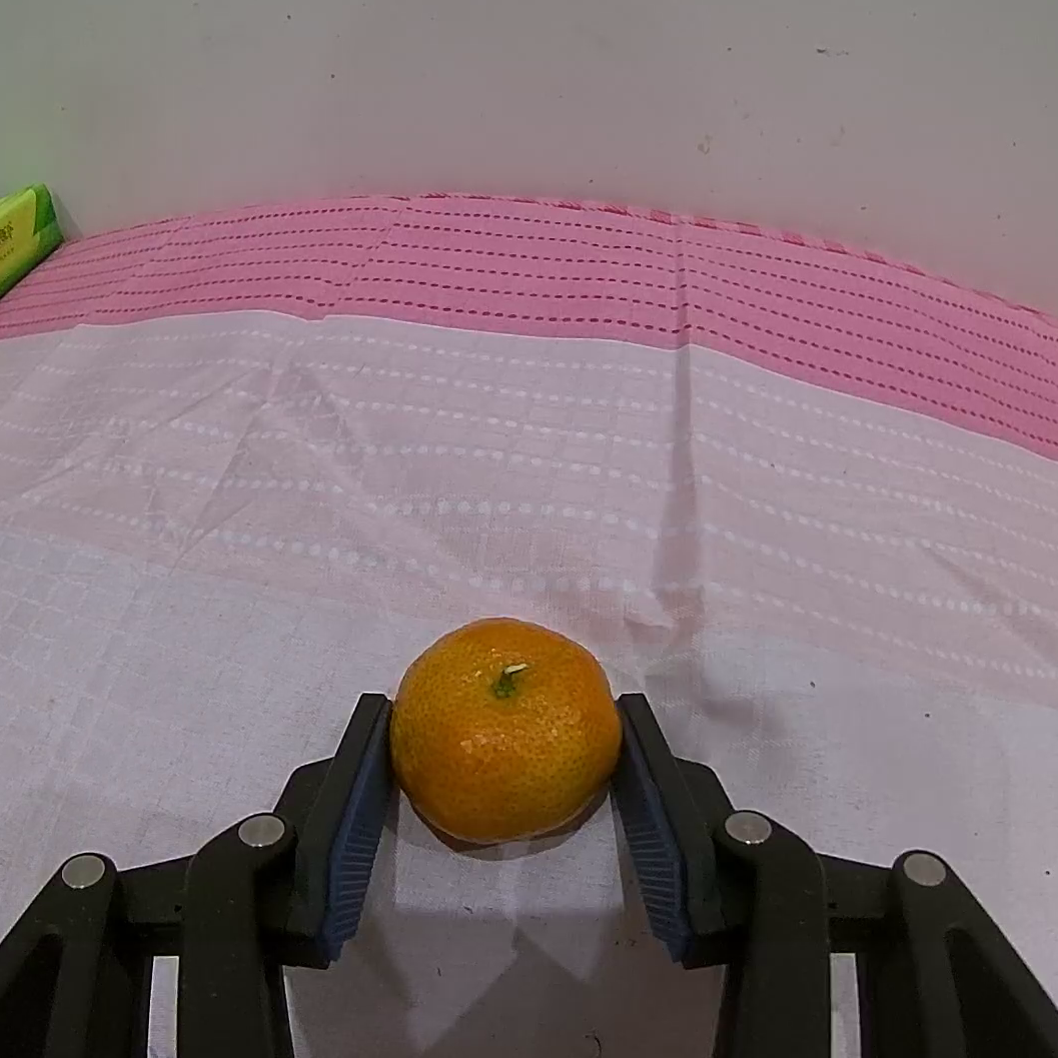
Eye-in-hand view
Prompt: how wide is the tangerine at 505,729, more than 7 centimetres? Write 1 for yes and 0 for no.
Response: 0

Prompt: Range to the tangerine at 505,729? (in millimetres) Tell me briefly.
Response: From the lens, the tangerine at 505,729 is about 94 millimetres away.

